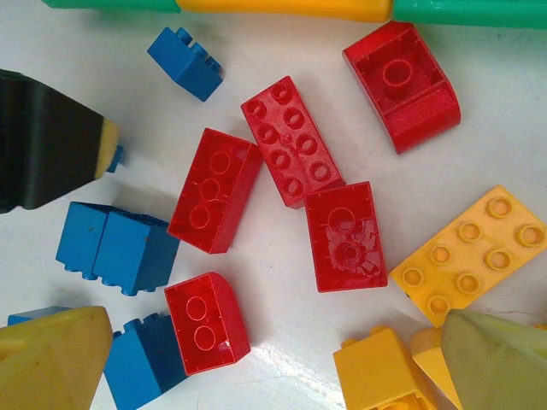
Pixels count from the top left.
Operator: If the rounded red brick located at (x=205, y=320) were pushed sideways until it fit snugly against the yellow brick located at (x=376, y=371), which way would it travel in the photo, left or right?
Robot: right
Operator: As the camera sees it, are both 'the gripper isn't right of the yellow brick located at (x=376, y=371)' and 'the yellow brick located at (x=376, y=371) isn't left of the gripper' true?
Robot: yes
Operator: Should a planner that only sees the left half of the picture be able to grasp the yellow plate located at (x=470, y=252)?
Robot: no
